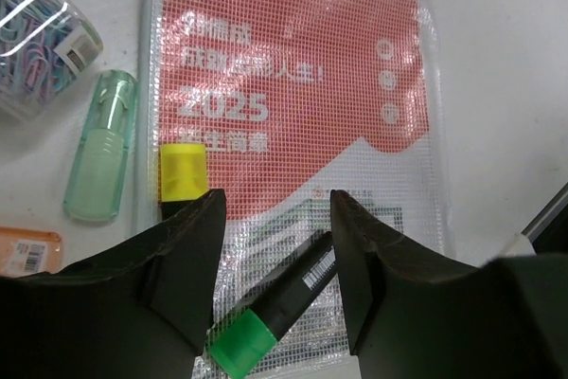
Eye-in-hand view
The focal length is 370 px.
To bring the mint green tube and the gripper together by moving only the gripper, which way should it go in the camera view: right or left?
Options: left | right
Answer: left
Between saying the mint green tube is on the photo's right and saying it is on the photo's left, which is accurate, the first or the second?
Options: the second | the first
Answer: the second
